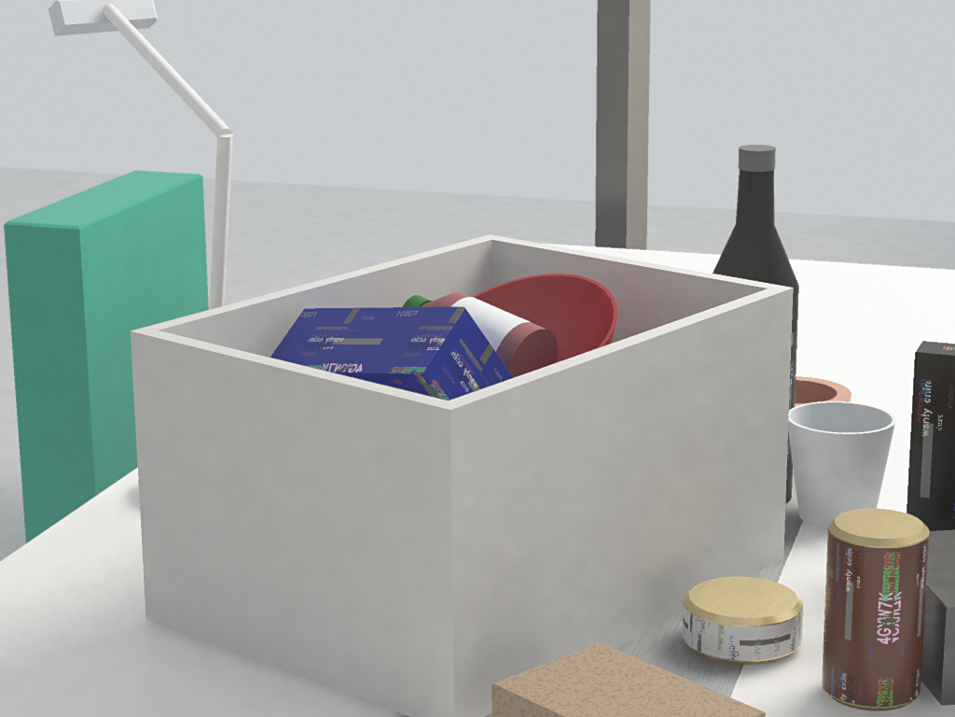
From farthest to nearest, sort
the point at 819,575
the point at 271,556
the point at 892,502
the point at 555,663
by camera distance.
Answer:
the point at 892,502, the point at 819,575, the point at 271,556, the point at 555,663

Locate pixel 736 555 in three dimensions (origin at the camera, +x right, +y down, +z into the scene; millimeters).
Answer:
(198, 150, 1610)

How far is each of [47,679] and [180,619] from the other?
11.4 cm

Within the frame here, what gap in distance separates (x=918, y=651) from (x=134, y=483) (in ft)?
2.470

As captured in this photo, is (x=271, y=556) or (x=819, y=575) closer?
(x=271, y=556)

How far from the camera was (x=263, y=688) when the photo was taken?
1.445 m

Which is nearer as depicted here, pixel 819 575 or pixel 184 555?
pixel 184 555

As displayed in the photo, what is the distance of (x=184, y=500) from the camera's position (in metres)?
1.501

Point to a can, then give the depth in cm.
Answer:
(875, 609), 138.0 cm

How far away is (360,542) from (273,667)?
0.472 feet

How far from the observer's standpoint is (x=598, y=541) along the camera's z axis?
4.801 ft

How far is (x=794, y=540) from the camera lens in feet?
5.597

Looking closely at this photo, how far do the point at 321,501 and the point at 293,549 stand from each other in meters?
0.049

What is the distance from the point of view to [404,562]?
53.90 inches

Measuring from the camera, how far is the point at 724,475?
1.577m

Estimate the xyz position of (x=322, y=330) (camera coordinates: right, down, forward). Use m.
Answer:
(-0.114, -0.020, 1.548)

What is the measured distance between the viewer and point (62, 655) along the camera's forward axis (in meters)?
1.500

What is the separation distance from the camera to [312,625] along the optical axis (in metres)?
1.440
